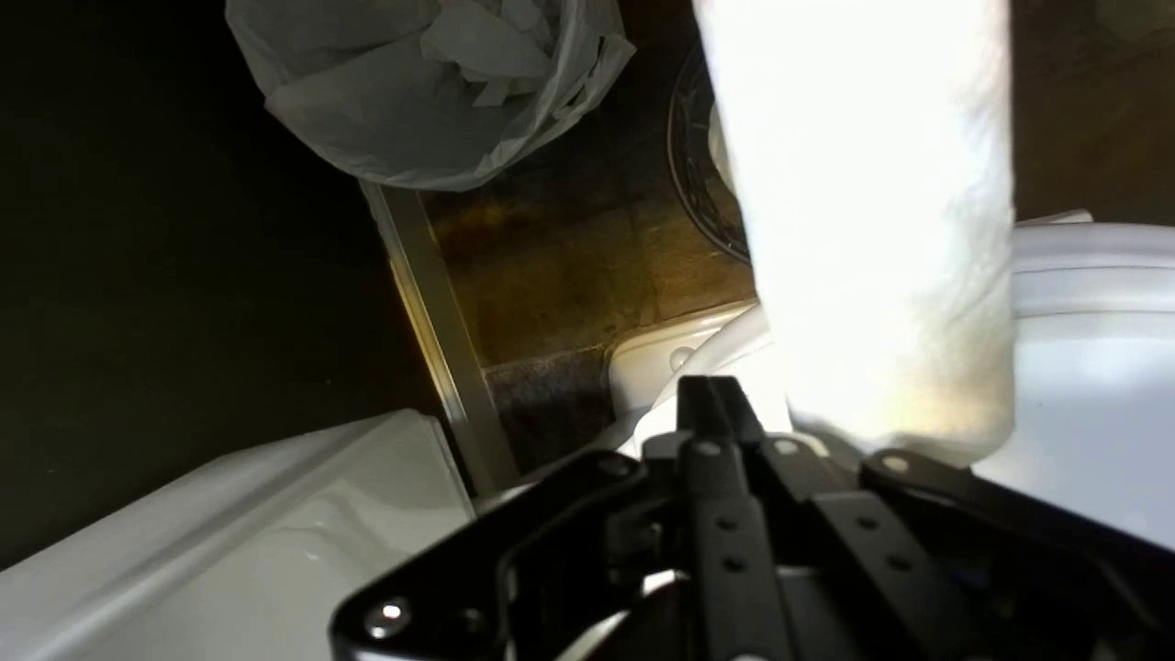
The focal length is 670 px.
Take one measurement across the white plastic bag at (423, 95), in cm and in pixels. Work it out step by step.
True size ≈ 26.4 cm
Edge pixels: (265, 95), (603, 95)
Apparent size = 603 − 265 = 338 px
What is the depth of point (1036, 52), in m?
0.62
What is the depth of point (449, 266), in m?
0.84
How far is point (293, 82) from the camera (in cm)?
54.0
